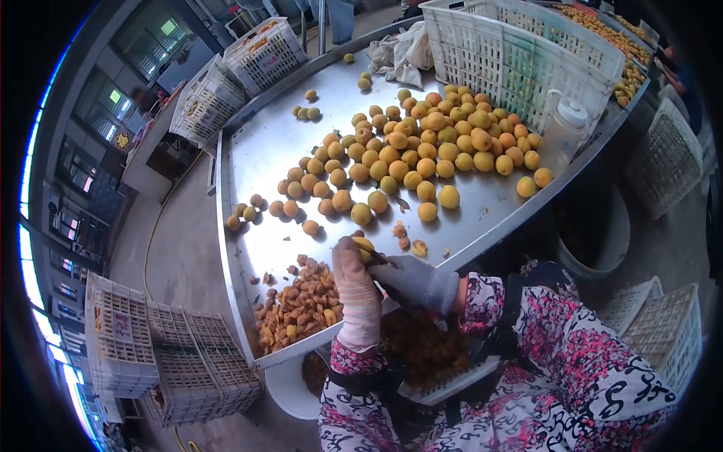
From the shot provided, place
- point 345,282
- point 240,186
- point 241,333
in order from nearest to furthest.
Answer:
point 345,282, point 241,333, point 240,186

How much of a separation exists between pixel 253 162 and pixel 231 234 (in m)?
0.274

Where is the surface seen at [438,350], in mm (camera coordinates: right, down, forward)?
(176, 334, 543)

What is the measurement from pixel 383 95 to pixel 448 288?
63.1 cm

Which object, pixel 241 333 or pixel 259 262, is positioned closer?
pixel 241 333

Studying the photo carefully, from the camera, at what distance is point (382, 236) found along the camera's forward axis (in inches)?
19.45

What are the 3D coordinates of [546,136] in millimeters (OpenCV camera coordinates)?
(367, -193, 358)

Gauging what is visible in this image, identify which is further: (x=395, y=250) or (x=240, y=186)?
(x=240, y=186)

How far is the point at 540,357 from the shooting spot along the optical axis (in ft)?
0.673

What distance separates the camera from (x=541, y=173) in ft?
1.244

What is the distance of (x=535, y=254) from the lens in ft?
1.792

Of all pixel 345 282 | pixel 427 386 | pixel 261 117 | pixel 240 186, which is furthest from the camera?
pixel 261 117

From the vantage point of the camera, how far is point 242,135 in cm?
81.3

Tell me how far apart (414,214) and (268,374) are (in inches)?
24.81

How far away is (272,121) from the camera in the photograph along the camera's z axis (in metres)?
0.773

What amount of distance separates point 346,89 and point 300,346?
0.806 m

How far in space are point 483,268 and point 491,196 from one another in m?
0.220

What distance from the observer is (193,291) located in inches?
42.14

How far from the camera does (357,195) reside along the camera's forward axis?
553 millimetres

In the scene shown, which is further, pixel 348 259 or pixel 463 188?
pixel 463 188

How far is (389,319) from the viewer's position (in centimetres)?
66.6

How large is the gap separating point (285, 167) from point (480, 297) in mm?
623

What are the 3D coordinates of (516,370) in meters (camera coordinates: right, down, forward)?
(0.254, 0.256, 0.292)
